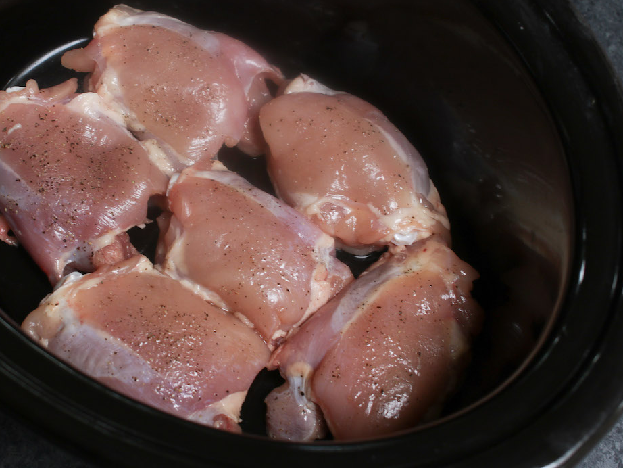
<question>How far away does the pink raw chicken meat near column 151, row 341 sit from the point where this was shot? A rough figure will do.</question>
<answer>about 361 millimeters</answer>
